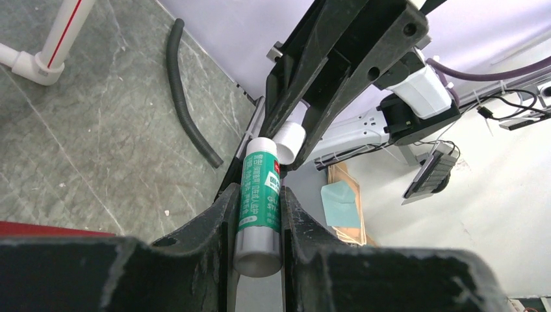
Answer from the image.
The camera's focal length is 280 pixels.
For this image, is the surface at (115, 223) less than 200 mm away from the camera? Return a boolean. False
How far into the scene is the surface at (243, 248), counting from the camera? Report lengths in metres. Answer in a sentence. From the lens, the surface at (243, 248) is about 0.105 m away.
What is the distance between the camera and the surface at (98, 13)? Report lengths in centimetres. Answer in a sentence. From the lens, the surface at (98, 13) is about 53.5 cm away.
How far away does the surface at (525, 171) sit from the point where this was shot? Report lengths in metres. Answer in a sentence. In this image, the depth of the surface at (525, 171) is roughly 1.127 m.
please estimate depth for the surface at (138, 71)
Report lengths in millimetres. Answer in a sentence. The surface at (138, 71) lies at roughly 554 mm from the camera.
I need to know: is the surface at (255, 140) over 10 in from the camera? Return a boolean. False
